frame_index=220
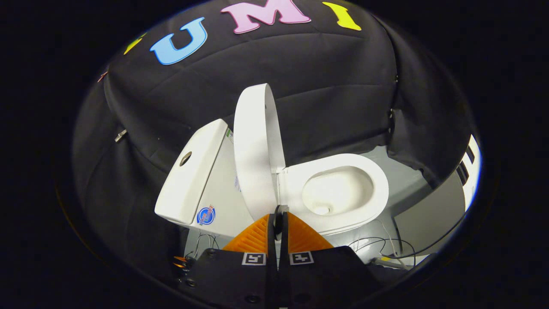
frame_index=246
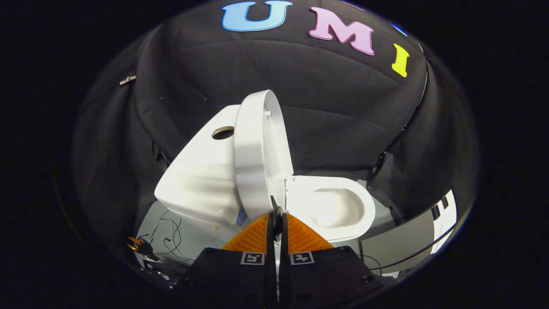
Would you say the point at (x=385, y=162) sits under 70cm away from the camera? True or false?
False.
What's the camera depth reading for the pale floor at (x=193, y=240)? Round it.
55cm.
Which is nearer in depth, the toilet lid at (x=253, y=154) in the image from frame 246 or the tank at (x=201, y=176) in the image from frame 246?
The toilet lid.
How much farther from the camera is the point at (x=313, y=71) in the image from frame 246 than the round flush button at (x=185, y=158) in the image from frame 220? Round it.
17cm.
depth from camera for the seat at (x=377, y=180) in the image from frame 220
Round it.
40cm.
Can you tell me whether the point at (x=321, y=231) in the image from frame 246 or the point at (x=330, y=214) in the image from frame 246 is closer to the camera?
The point at (x=321, y=231) in the image from frame 246.
